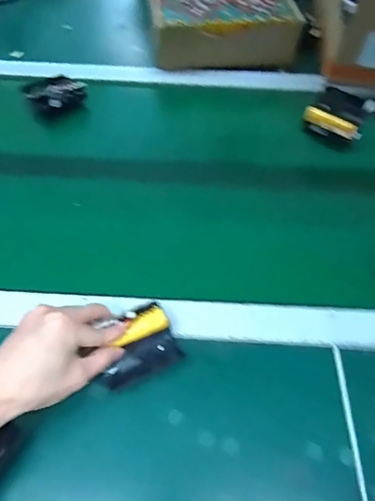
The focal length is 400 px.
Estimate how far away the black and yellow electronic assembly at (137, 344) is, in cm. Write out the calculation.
Endpoints: (96, 378), (176, 342)
Physical size ≈ 8.6 cm
Apparent size = √((176 − 96)² + (378 − 342)²) = 88 px
Depth = focal length × physical size ÷ apparent size = 400 × 8.6 ÷ 88 = 39.1 cm
